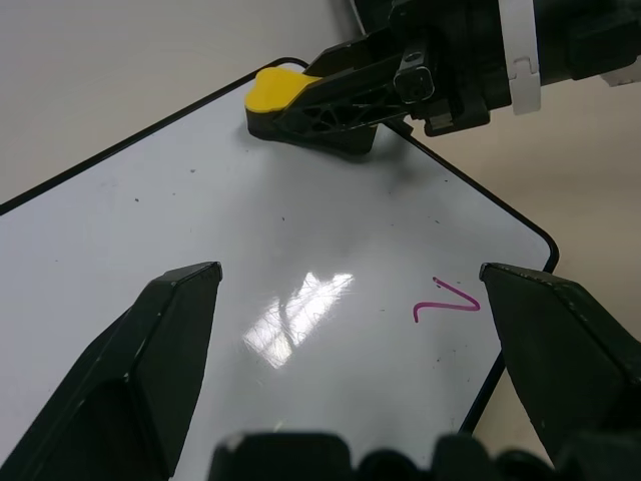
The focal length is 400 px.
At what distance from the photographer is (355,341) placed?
0.162m

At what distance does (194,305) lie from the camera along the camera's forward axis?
0.272 ft

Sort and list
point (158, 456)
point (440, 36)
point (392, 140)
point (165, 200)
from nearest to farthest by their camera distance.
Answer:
point (158, 456) → point (440, 36) → point (165, 200) → point (392, 140)

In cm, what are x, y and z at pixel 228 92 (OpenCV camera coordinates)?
(-5.3, -8.6, 22.6)

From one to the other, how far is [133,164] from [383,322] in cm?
13.5

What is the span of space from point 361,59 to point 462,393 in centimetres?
15.7

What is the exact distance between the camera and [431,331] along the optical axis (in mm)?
171

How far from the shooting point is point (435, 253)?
0.636ft

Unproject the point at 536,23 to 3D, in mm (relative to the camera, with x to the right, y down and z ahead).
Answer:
(72, -73, 129)

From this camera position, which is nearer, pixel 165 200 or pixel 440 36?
pixel 440 36

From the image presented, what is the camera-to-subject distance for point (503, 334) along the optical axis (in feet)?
0.309

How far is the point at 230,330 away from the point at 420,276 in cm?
8.9

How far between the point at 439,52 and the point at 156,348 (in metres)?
0.137

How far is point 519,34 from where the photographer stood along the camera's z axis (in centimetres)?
13.0

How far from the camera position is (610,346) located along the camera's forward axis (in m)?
0.063

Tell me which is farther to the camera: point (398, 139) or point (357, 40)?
point (398, 139)

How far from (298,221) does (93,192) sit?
91mm

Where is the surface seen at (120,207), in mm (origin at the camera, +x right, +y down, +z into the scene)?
(-86, -15, 170)

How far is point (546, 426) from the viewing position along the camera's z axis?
0.248ft

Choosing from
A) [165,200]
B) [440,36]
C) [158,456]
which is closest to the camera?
[158,456]

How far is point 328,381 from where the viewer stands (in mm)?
151

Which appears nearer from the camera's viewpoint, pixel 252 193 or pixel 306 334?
pixel 306 334

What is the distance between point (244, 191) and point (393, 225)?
75 millimetres
